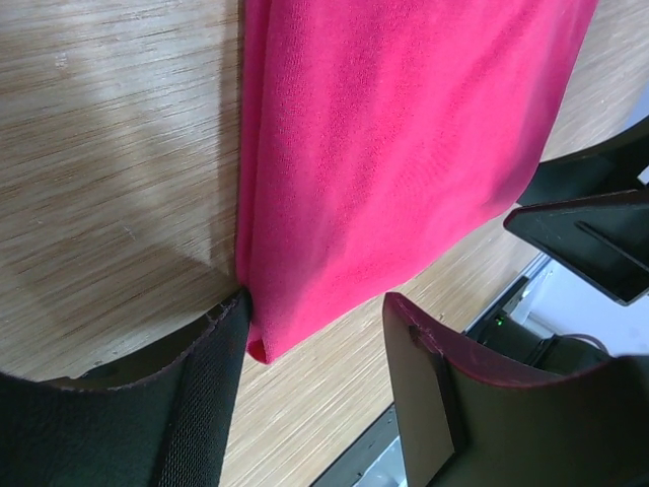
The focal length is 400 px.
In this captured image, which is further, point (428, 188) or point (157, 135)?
point (428, 188)

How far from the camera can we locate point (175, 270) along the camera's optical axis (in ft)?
0.39

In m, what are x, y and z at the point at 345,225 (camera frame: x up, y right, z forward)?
(0.008, 0.007, 0.151)

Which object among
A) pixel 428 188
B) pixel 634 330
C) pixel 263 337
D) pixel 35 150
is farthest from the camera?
pixel 634 330

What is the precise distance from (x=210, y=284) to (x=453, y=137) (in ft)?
0.39

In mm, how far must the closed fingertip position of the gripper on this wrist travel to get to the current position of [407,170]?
62

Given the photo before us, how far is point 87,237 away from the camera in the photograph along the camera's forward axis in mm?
95

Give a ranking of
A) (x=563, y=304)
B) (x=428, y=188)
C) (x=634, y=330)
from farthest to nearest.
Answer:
(x=563, y=304), (x=634, y=330), (x=428, y=188)

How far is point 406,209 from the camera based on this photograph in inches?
6.94

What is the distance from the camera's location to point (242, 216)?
0.414ft

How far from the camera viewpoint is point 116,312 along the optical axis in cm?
11.2

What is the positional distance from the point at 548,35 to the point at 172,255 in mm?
184

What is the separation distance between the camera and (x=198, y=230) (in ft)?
0.39

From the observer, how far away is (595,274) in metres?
0.23

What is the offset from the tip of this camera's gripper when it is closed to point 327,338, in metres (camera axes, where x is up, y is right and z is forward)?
(-0.033, 0.004, 0.070)

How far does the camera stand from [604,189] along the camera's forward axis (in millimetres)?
260

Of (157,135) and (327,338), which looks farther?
(327,338)

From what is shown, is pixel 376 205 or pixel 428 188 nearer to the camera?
pixel 376 205

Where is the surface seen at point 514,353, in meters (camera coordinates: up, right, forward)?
(-0.132, 0.231, 0.483)

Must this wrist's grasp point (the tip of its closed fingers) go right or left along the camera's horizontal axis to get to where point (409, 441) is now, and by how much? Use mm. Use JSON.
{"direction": "right", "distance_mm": 26}

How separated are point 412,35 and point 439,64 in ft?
0.07

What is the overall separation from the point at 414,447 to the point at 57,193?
0.10m

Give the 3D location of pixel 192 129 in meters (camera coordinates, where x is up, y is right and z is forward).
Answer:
(0.029, -0.034, 0.100)

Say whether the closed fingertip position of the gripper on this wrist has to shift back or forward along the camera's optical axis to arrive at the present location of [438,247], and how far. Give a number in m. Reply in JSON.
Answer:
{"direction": "forward", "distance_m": 0.071}

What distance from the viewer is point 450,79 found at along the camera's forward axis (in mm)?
148

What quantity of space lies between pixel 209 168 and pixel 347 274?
8.1cm

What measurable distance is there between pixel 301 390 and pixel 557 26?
0.23m
